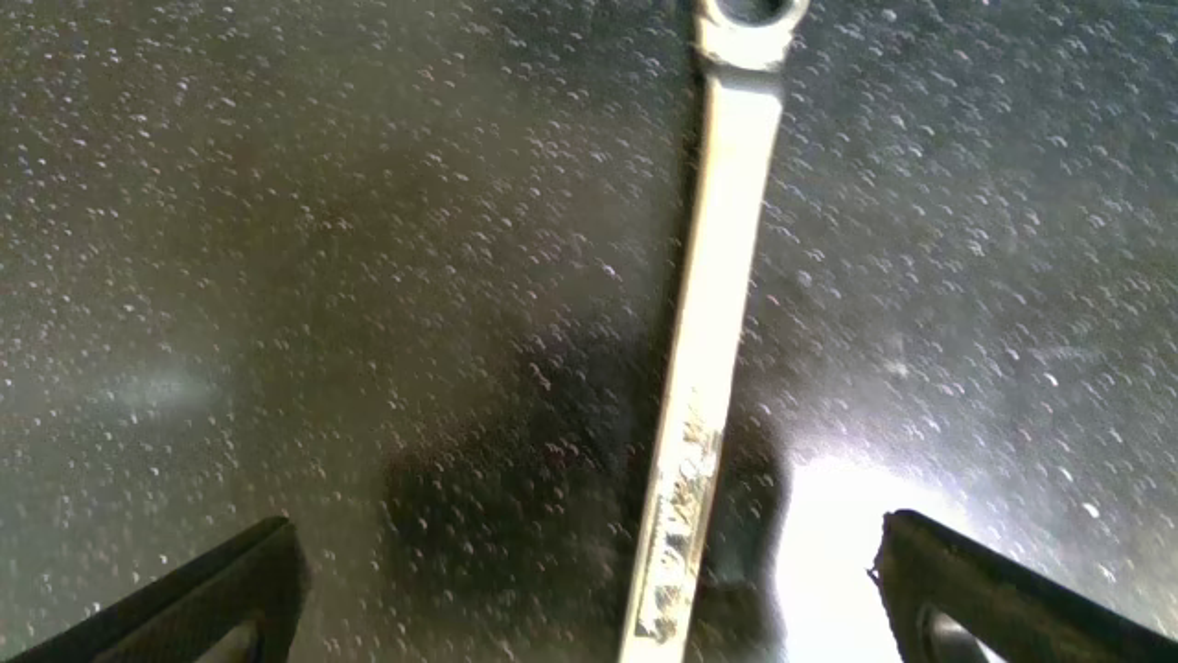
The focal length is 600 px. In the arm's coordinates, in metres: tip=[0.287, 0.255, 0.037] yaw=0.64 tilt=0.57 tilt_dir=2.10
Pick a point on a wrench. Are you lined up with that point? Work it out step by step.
Wrench: pixel (709, 371)
Going straight down, the gripper lands at: (576, 522)
Error right in the picture ≈ 0.025 m
Error up in the picture ≈ 0.031 m
Picture right, in the arm's axes = (cos(yaw), sin(yaw)) = (cos(0.64), sin(0.64)) = (0.802, 0.597)
Picture up, in the arm's axes = (-sin(yaw), cos(yaw)) = (-0.597, 0.802)
Move = error right · picture right + error up · picture up = 0.025 · (0.802, 0.597) + 0.031 · (-0.597, 0.802) = (0.002, 0.040) m
Target = tip + move = (0.287, 0.255) + (0.002, 0.040) = (0.289, 0.295) m
Distance to move = √(0.002² + 0.040²) = 0.040 m
Lined up (within 0.02 m)? 0.040 ≥ 0.02, so no
